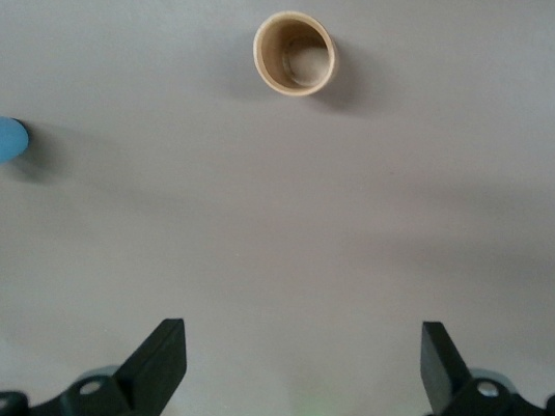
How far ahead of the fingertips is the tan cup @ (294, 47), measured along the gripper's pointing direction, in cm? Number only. 35.8
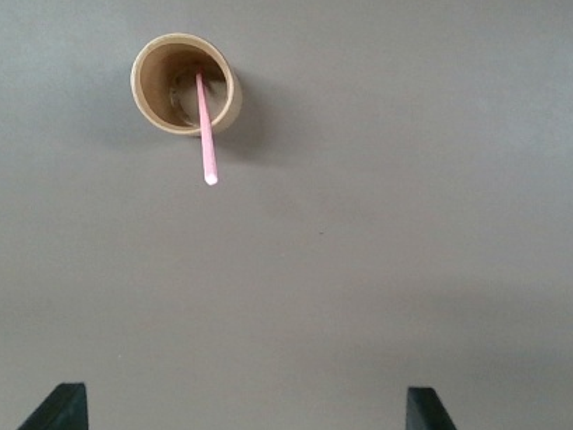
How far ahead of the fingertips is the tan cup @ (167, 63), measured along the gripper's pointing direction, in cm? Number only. 34.0
